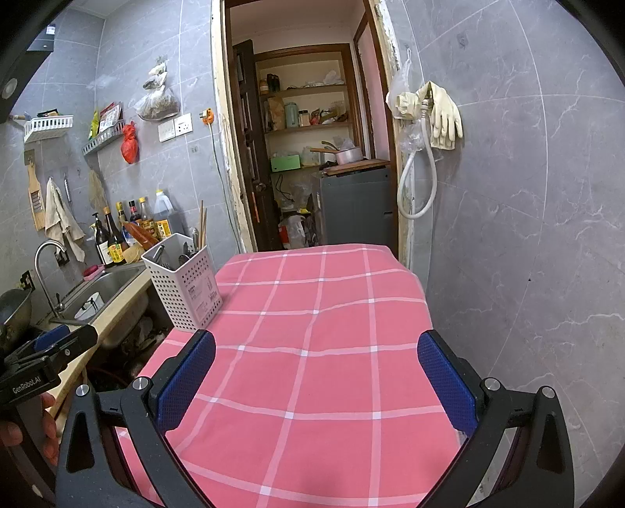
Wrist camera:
Distance of the pantry shelf at <308, 125> from the lens? A rough figure will do. -> 1.90 metres
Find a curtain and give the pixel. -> not in view
Quick sanity check: the surface at <243, 336> more than 0.2 metres out from the camera? -> yep
Which is at less depth: the surface at <153, 343> or the surface at <284, 63>? -> the surface at <153, 343>
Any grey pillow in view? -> nope
